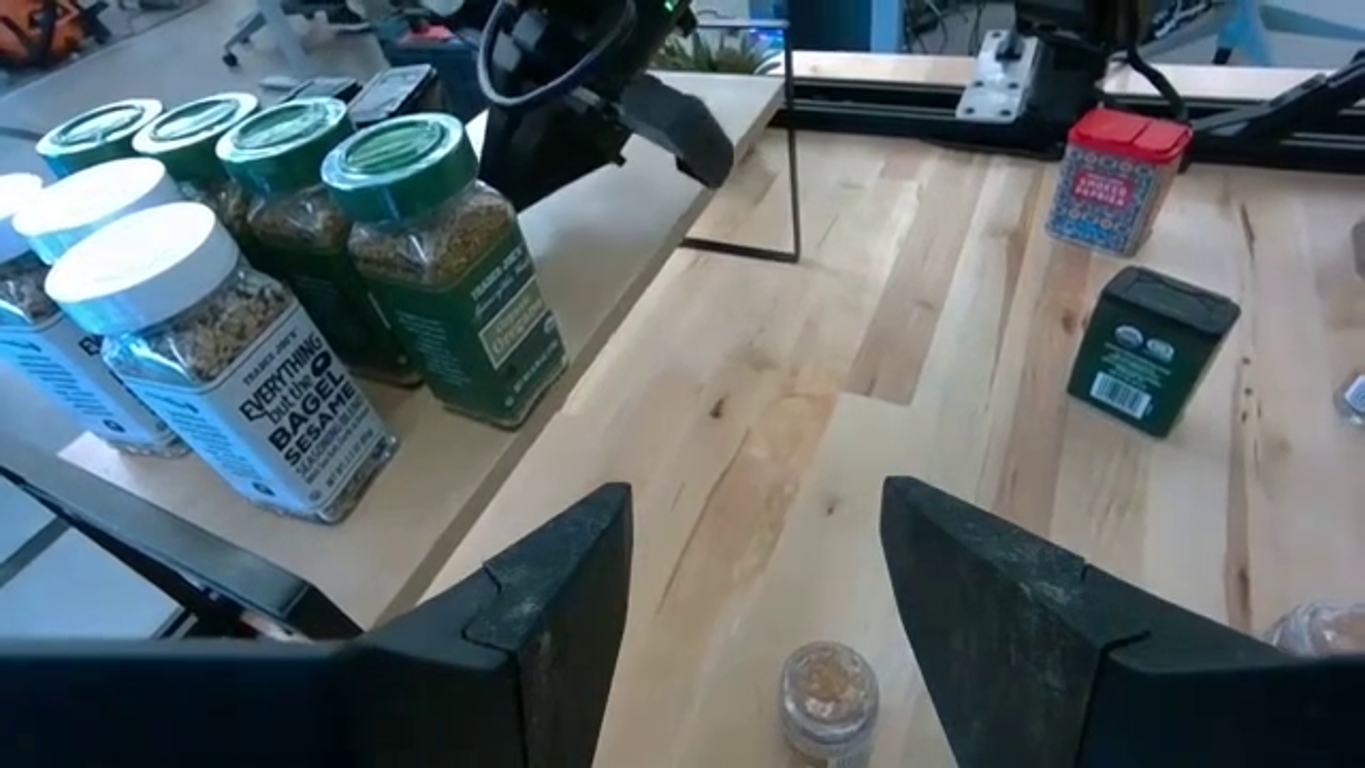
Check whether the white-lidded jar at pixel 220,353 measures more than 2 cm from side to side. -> yes
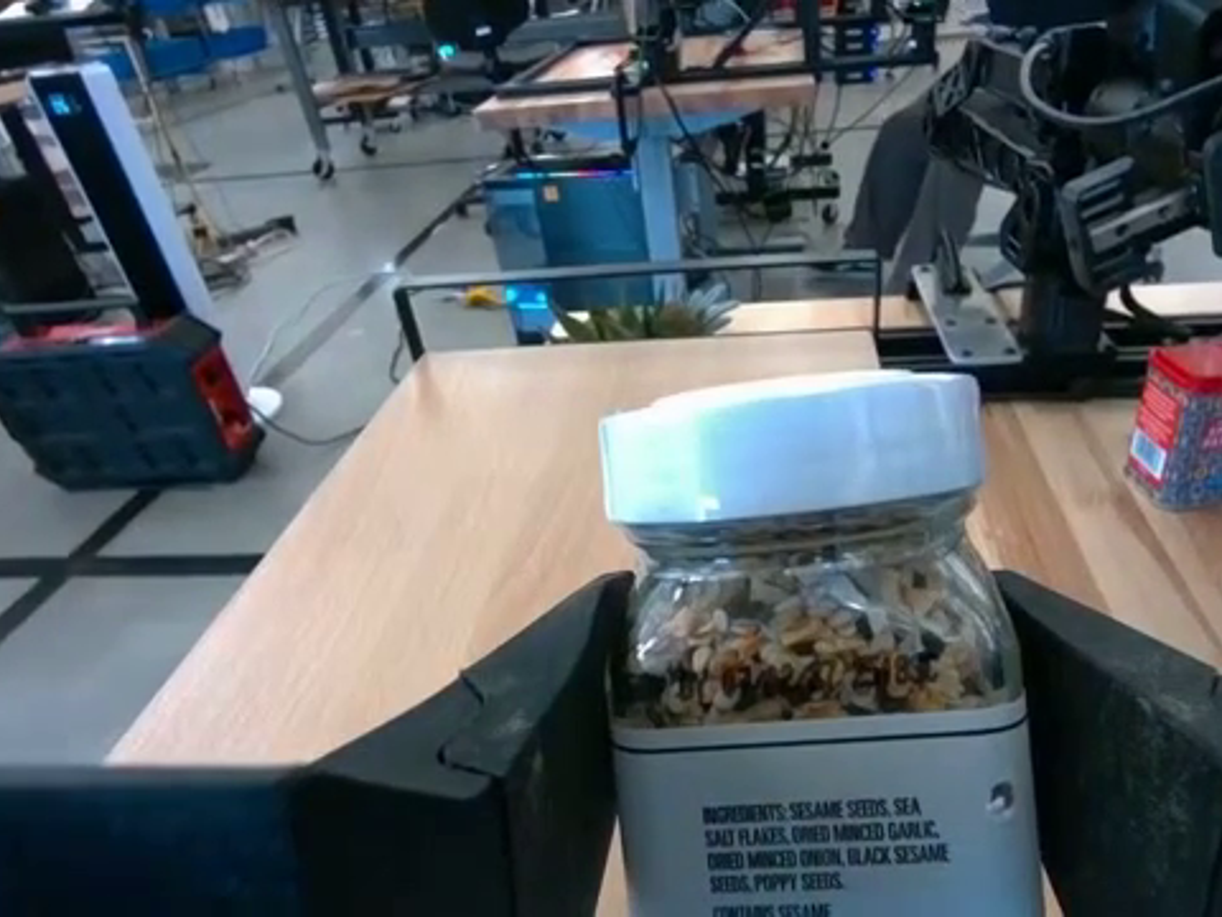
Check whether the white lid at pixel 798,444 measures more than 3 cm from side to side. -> no
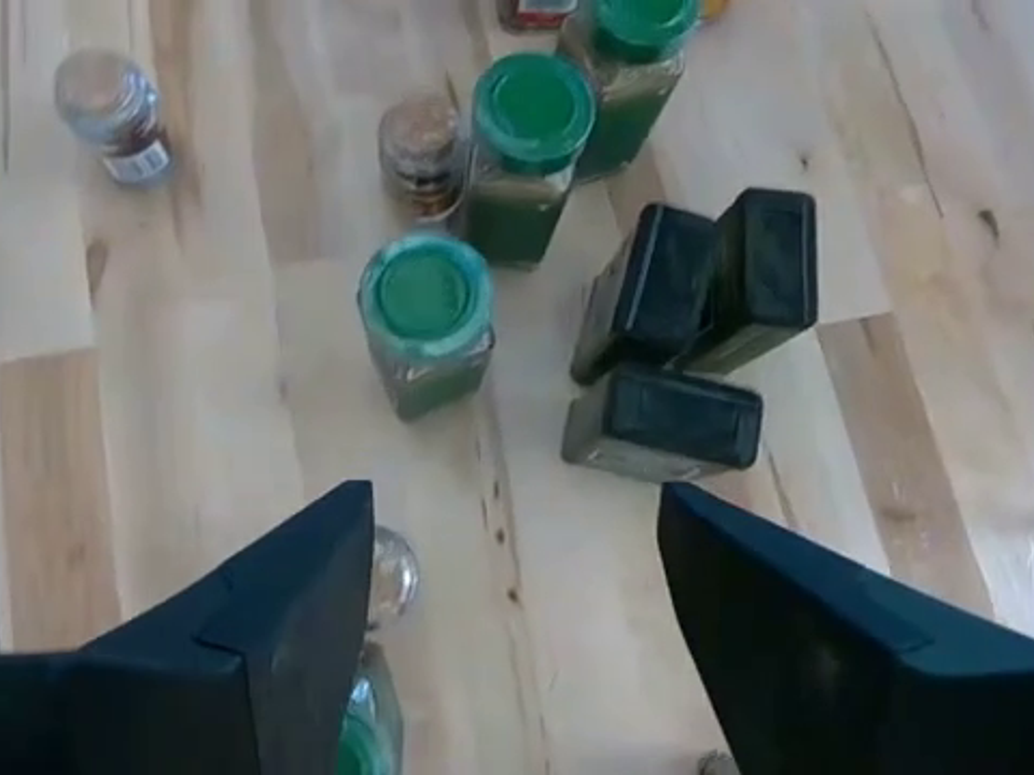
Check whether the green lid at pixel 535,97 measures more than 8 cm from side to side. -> no
